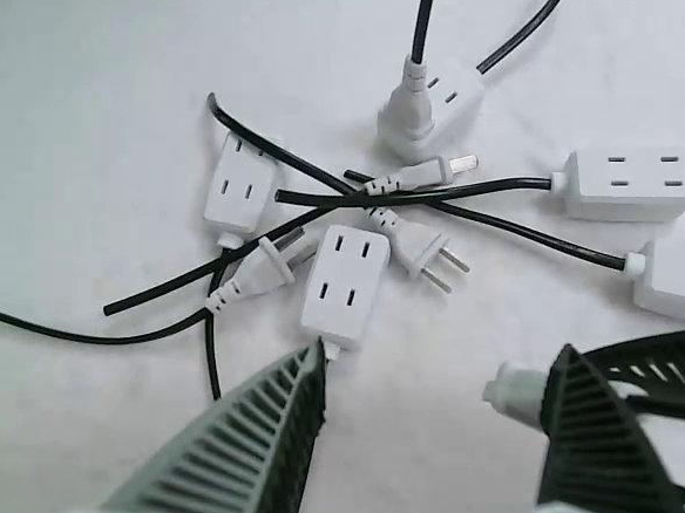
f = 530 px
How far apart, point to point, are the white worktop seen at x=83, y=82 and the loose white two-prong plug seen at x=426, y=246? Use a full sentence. distance from the white worktop seen at x=83, y=82 to the loose white two-prong plug seen at x=426, y=246 is roughly 17.4cm
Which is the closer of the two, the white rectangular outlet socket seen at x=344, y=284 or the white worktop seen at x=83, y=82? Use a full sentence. Of the white worktop seen at x=83, y=82 and the white rectangular outlet socket seen at x=344, y=284, the one nearer the lens is the white rectangular outlet socket.
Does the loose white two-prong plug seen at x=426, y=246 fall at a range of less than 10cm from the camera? Nope
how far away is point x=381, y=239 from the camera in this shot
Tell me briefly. Point x=381, y=239 is at a depth of 21.3cm.
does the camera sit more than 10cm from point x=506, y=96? Yep
